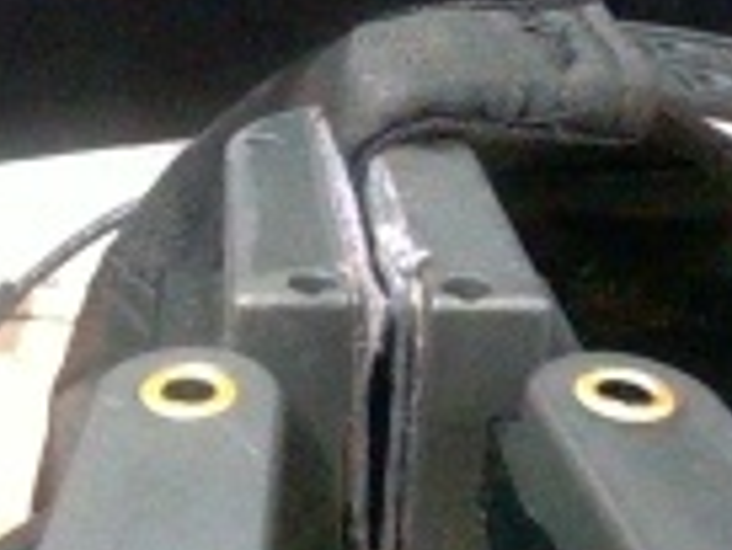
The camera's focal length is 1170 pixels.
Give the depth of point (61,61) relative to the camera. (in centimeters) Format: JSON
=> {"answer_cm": 126.0}
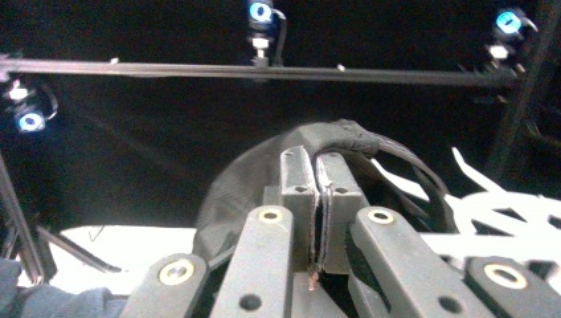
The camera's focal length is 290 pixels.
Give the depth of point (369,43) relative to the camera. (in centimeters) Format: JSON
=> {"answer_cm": 111.3}
